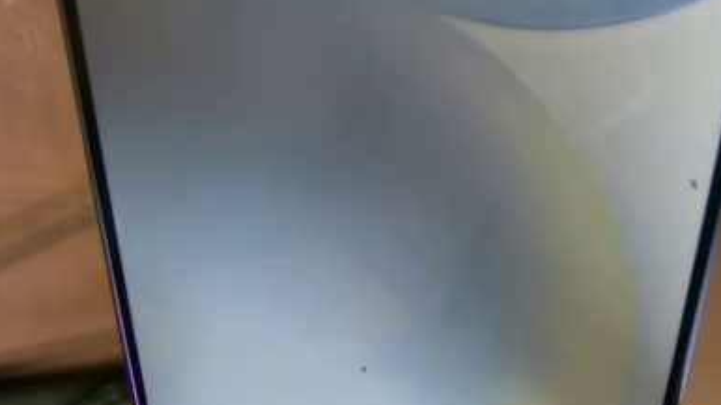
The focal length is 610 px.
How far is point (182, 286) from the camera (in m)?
0.076
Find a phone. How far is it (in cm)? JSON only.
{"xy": [413, 84], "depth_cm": 6.9}
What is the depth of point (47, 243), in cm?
30.6
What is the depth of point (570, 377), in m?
0.083
